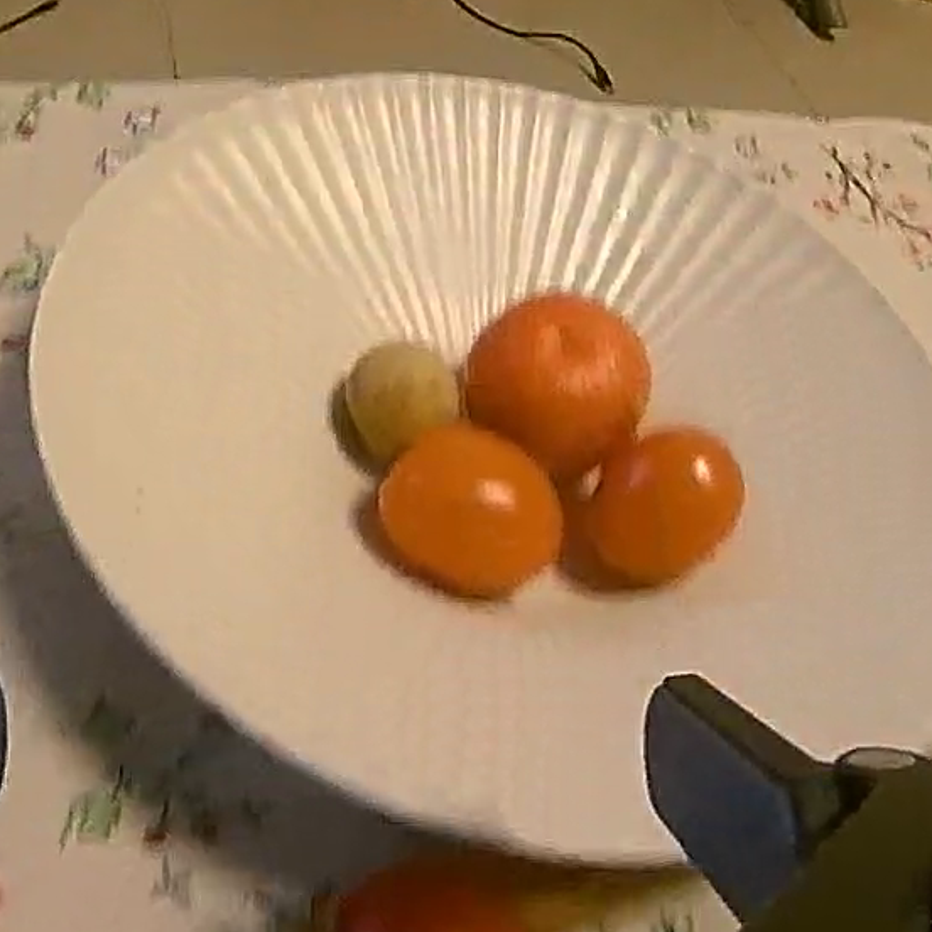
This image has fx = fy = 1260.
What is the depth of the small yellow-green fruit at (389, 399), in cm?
27.2
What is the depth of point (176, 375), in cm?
25.7
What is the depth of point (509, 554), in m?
0.25
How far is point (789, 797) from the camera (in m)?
0.10
